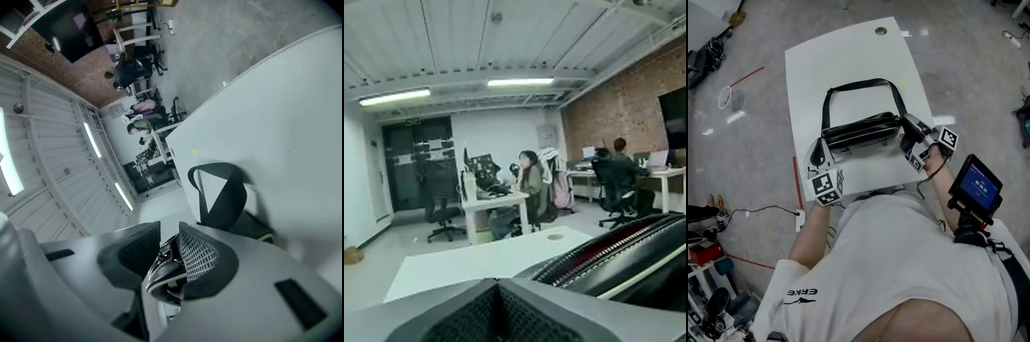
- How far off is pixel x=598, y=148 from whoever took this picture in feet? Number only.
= 8.2
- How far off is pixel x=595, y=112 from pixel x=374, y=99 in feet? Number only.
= 12.6
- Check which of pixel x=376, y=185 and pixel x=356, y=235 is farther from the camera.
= pixel x=376, y=185
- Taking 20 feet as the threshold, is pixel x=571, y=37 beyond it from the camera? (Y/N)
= N
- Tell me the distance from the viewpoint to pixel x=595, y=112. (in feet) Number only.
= 12.5
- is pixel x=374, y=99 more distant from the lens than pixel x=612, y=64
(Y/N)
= N
